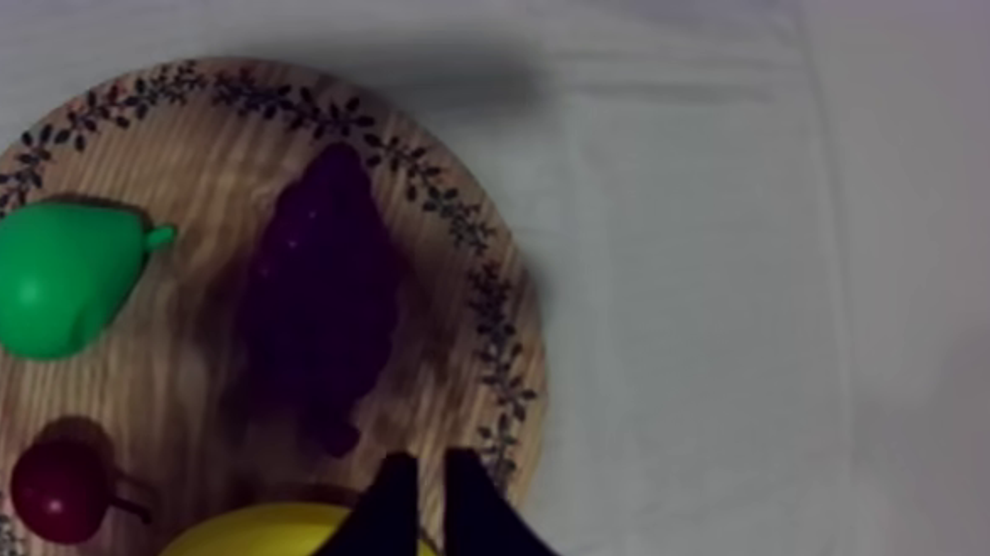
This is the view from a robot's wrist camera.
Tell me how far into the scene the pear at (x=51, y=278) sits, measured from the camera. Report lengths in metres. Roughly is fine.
Approx. 0.21 metres
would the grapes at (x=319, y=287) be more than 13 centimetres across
No
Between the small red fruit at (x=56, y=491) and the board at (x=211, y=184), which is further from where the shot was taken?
The board
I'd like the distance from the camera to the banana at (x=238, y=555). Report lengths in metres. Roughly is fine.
Approx. 0.26 metres
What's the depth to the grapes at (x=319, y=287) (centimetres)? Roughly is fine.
Approx. 25 centimetres
